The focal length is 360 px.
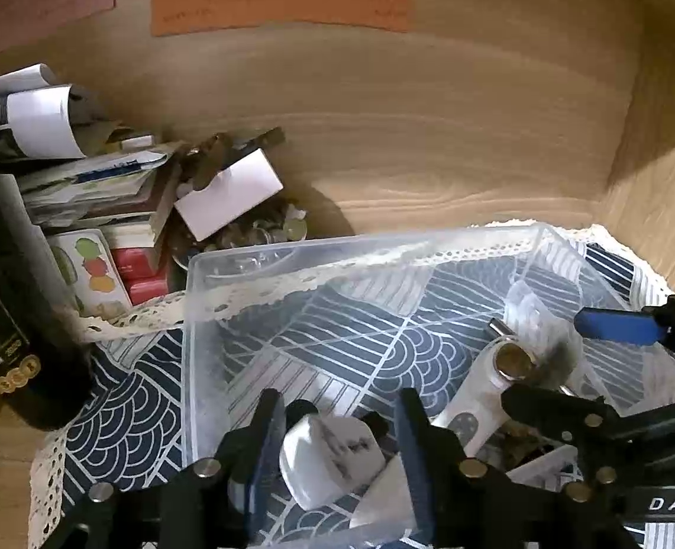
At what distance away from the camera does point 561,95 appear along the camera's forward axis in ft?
1.014

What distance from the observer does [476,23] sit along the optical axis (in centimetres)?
25.5

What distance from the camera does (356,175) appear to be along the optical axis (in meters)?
0.333

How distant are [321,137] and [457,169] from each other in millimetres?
144

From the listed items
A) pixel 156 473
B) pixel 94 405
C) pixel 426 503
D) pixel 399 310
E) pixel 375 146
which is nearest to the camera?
pixel 426 503

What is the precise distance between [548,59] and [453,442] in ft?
1.255

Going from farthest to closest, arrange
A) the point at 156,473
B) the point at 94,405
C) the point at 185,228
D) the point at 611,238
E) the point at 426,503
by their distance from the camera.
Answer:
1. the point at 611,238
2. the point at 185,228
3. the point at 94,405
4. the point at 156,473
5. the point at 426,503

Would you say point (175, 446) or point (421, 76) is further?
point (421, 76)

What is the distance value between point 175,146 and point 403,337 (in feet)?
0.689

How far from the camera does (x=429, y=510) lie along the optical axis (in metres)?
0.066

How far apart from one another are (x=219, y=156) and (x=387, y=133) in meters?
0.157

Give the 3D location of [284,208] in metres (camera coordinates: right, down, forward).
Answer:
(-0.043, -0.054, 0.289)

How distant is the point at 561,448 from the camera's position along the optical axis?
0.387ft

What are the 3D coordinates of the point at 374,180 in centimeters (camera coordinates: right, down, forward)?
(3.5, -9.0, 34.0)

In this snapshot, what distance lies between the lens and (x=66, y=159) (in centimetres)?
17.8

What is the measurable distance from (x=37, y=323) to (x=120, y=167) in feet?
0.352

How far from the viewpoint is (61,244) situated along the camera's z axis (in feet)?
0.583

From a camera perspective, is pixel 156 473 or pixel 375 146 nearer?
pixel 156 473

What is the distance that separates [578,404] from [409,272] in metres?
0.200

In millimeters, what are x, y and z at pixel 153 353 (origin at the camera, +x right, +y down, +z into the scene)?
(-125, 51, 219)

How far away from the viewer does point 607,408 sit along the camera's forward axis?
0.105 metres

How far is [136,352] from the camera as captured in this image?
219mm

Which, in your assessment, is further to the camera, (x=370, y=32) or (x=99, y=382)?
(x=370, y=32)
